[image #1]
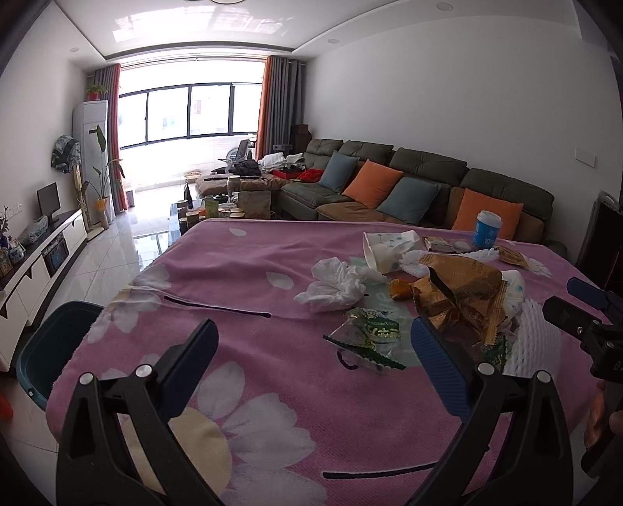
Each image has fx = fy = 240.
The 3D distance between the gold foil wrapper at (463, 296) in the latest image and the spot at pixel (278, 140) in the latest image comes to 3.75m.
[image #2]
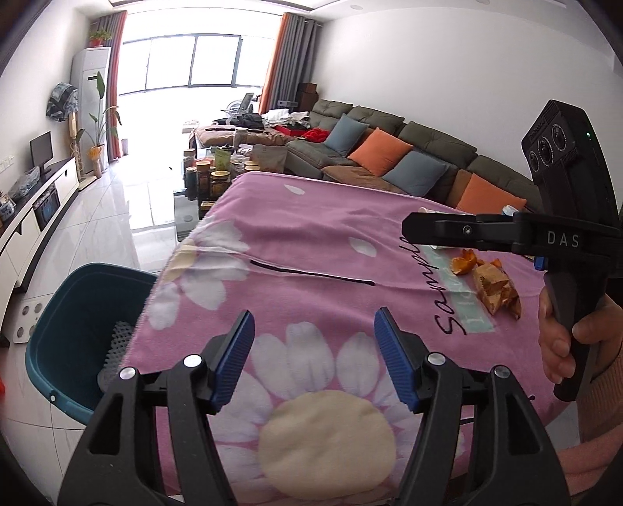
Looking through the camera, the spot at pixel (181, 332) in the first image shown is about 0.18m away.
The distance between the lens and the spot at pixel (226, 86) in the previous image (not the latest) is 3.47m.
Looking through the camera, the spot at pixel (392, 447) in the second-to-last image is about 0.10m away.
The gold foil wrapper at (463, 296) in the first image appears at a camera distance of 0.18m.
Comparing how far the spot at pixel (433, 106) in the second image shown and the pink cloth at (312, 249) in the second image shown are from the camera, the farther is the spot at pixel (433, 106) in the second image shown.
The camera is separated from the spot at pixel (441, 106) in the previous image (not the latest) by 1.52m.
